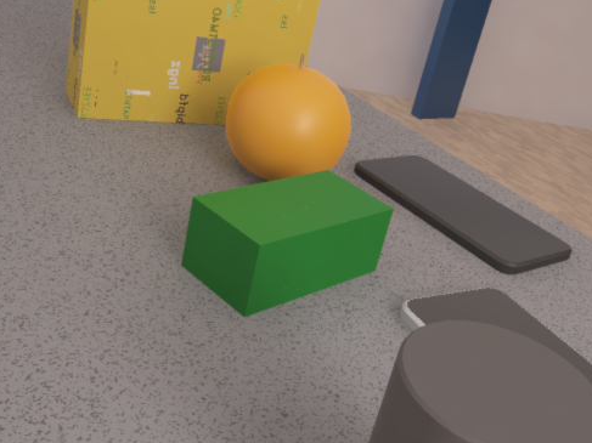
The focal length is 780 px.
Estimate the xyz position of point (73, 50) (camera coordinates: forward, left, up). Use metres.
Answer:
(0.558, 0.159, 0.123)

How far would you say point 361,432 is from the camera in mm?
320

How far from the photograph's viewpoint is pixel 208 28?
1.807 ft

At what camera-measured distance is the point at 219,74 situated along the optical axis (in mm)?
572

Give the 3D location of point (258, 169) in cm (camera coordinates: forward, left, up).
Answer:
(49.6, 2.4, 3.3)

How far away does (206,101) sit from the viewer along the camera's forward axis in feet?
1.897

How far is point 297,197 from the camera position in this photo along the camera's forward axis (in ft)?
1.349

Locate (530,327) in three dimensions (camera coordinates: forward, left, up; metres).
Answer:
(0.407, -0.122, -0.055)

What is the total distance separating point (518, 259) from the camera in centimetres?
47.6

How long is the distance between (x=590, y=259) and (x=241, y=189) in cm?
25.5

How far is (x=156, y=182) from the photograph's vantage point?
48.3 centimetres

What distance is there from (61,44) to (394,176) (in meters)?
0.332

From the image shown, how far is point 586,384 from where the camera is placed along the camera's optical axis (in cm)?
23.0

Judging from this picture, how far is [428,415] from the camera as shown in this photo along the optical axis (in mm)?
205
